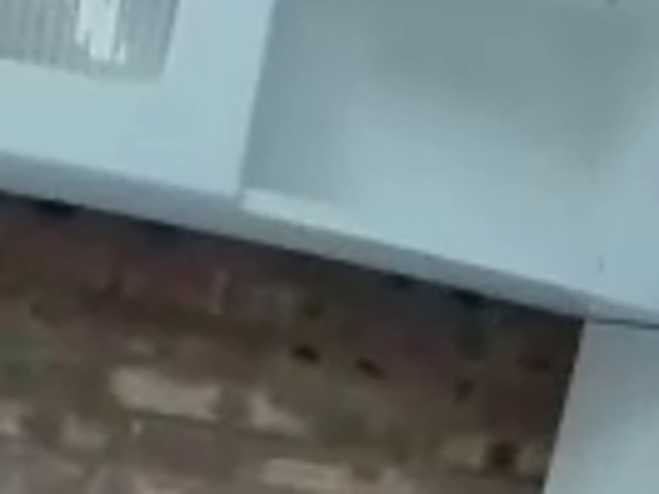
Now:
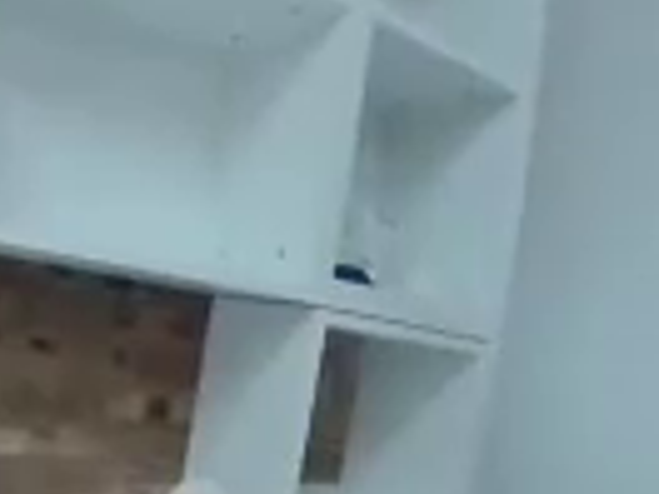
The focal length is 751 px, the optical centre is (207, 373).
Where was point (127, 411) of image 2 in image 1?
[466, 456]
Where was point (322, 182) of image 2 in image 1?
out of view
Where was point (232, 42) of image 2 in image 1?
[610, 6]
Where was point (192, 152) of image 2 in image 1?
[563, 141]
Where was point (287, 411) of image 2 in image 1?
out of view
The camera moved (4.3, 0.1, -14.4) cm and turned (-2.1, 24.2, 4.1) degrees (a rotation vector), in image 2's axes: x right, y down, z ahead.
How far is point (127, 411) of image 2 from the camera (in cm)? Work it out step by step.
Match in image 1: (466, 456)
Lens distortion: too large to triangulate
Depth by eye ≈ 103.1 cm
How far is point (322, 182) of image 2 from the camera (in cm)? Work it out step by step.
Match in image 1: out of view, so can't triangulate
Depth by eye ≈ 77.3 cm
